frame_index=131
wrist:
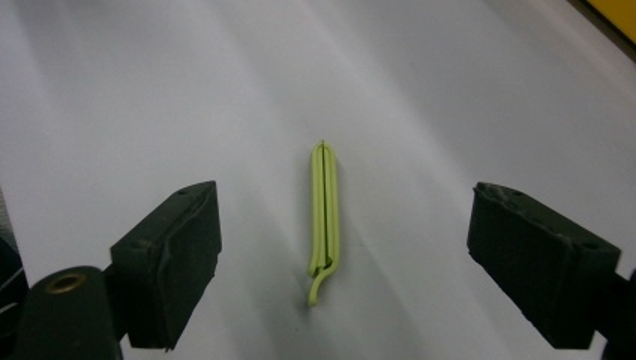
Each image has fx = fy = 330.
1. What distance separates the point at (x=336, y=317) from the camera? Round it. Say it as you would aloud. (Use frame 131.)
Five inches
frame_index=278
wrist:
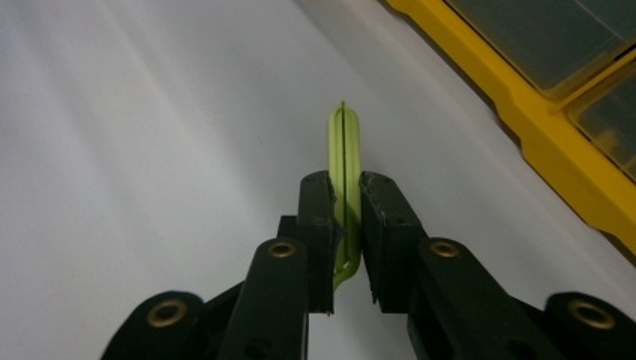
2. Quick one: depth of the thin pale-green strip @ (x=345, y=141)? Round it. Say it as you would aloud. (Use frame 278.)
Three inches
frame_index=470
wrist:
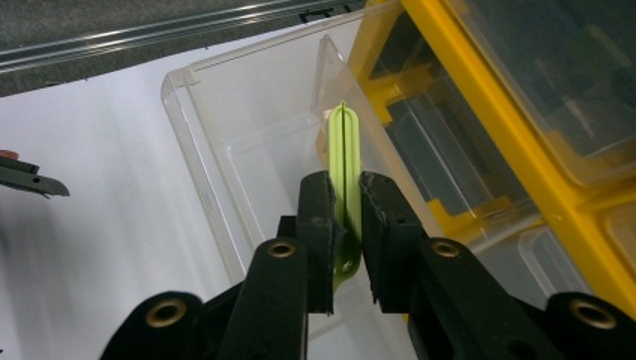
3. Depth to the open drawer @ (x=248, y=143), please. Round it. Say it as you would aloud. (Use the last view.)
Nine inches
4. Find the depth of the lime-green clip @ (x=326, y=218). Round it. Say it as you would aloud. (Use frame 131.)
Five inches
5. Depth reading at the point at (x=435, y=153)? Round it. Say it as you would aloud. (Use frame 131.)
Six inches
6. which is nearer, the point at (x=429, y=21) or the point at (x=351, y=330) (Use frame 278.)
The point at (x=351, y=330)
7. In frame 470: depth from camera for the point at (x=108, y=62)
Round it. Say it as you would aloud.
Forty-one inches
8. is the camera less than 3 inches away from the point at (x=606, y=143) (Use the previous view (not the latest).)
No
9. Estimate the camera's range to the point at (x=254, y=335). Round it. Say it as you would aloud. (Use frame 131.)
Five inches
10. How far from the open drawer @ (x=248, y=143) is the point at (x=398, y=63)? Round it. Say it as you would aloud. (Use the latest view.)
Four inches
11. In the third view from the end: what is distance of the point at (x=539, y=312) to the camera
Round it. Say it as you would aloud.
Three inches
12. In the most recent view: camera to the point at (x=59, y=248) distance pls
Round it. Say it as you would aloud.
Eleven inches
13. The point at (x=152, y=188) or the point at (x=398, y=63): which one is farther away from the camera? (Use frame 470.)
The point at (x=152, y=188)
